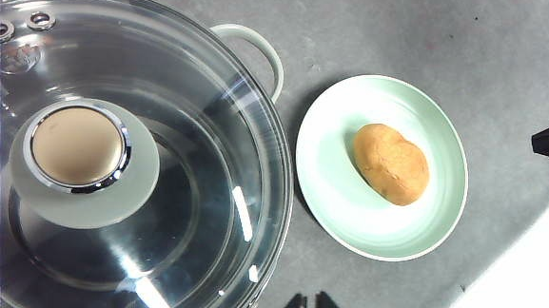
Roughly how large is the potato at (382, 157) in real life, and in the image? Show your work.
True size ~ 9.2 cm
Edges: (355, 136), (424, 190)
Apparent size = sqrt((424 - 355)**2 + (190 - 136)**2) = 88 px
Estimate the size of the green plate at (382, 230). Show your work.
True size ~ 20.5 cm
Edges: (339, 82), (424, 253)
Apparent size = sqrt((424 - 339)**2 + (253 - 82)**2) = 191 px
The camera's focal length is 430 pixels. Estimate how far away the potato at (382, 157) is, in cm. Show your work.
Distance = focal length * true size / apparent size = 430 * 9.2 / 88 = 45.0 cm
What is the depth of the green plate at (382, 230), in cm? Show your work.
Distance = focal length * true size / apparent size = 430 * 20.5 / 191 = 46.2 cm
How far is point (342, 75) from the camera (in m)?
0.496
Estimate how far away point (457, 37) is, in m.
0.561
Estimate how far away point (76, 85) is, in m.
0.332
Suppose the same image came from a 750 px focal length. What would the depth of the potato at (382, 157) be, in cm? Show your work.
Distance = focal length * true size / apparent size = 750 * 9.2 / 88 = 78.4 cm
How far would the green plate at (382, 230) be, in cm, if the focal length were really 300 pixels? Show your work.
Distance = focal length * true size / apparent size = 300 * 20.5 / 191 = 32.2 cm
